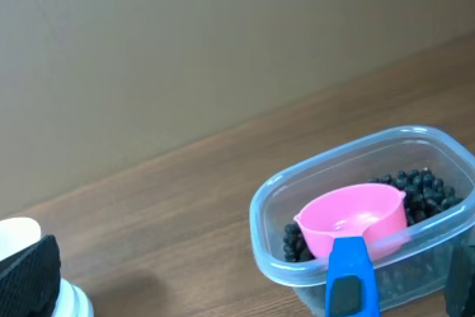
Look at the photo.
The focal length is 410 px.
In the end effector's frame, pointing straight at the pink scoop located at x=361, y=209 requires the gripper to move down.
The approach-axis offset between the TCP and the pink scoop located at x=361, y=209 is 16.7 cm.
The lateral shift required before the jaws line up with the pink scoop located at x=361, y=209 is 7.1 cm right.
